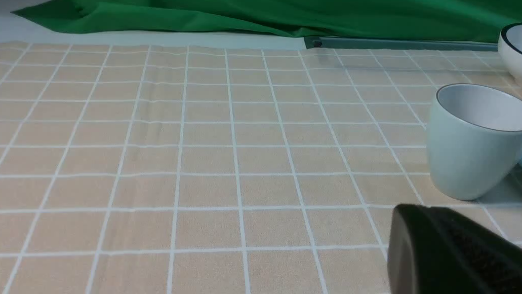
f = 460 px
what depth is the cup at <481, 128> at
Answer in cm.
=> Its depth is about 31.2 centimetres.
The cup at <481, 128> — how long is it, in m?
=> 0.093 metres, roughly.
